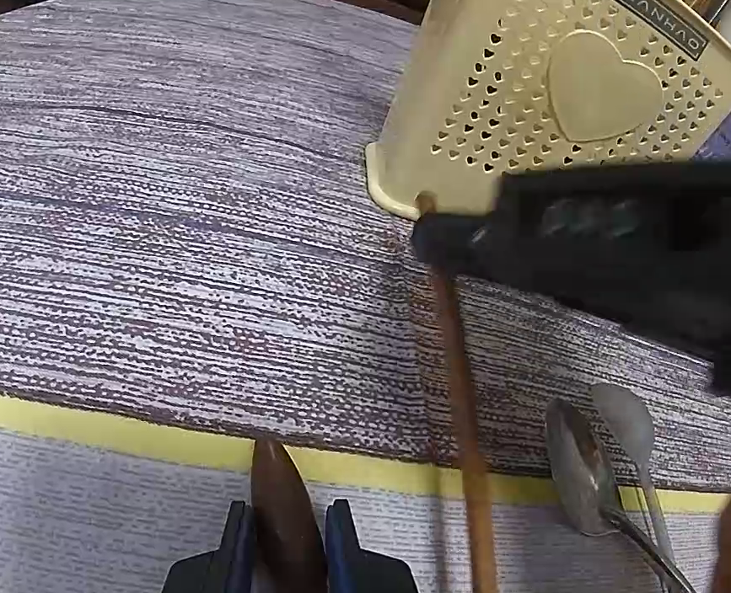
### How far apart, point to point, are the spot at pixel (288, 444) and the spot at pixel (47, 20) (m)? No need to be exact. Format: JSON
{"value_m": 0.35}

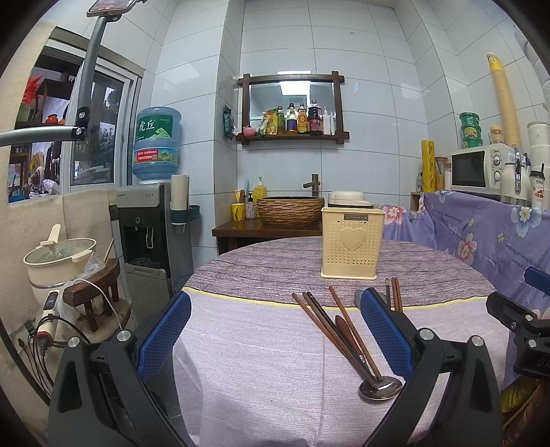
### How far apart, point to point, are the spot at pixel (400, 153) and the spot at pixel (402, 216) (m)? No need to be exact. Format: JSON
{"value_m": 0.68}

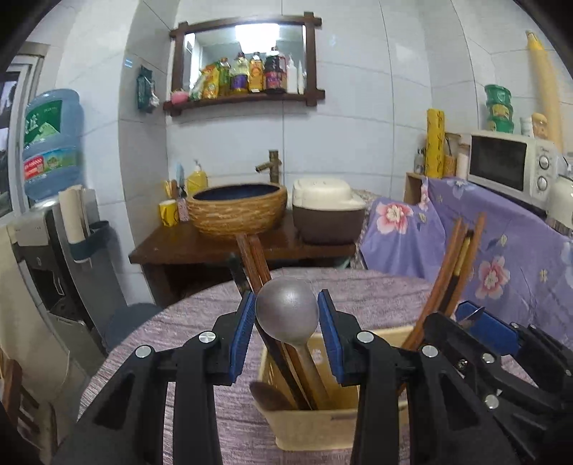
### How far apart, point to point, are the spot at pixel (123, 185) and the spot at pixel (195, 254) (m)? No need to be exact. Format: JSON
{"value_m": 0.38}

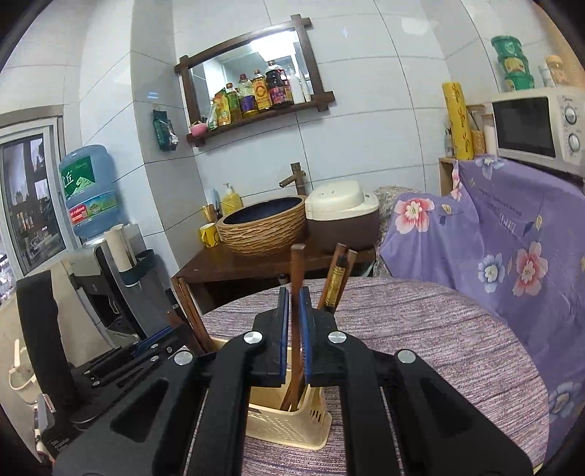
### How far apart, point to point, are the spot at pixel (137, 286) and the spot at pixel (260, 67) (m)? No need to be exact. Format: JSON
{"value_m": 1.18}

